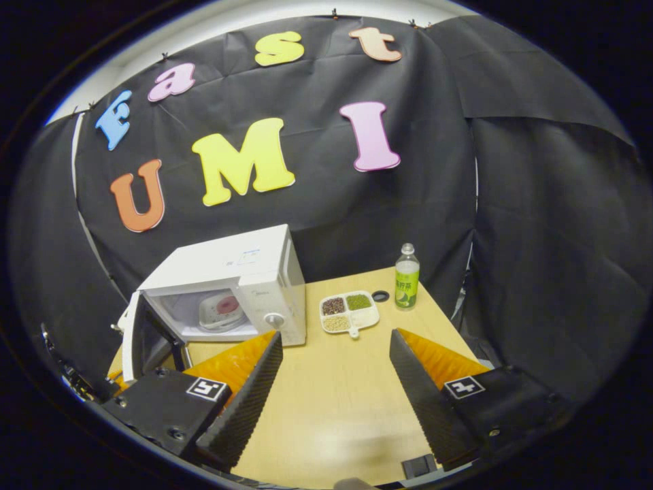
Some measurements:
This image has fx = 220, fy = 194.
Range to point (317, 358)?
A) 38.8 in
B) 17.8 in
C) 26.3 in
D) 57.3 in

B

Given 15 in, is point (298, 229) nearer the camera than that?
A) Yes
B) No

B

Could you figure out which of point (293, 132) and point (282, 363) is farther away?
A) point (293, 132)
B) point (282, 363)

A

does point (334, 354) sit closer to the lens than point (501, 300) does
A) No
B) Yes

B

For this image, determine the depth of point (285, 132).
A) 12.7 in
B) 26.2 in

B

Calculate the distance from point (285, 132) to point (293, 132).
A) 1.2 in
B) 2.4 in
C) 3.6 in
D) 1.7 in

A

